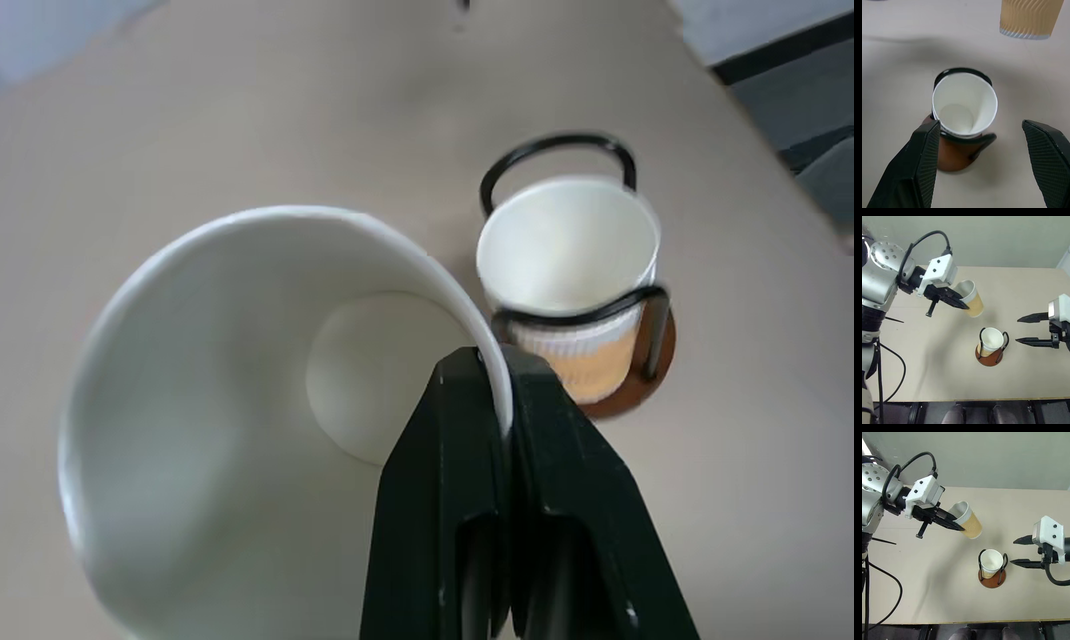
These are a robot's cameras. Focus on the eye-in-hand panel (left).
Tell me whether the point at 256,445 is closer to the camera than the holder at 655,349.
Yep.
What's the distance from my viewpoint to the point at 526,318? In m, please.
0.211m.
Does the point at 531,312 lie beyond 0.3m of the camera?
Nope.
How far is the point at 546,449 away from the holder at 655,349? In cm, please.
Around 23.2cm.
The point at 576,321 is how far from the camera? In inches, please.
8.0in from the camera.
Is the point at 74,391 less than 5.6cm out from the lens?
Nope.
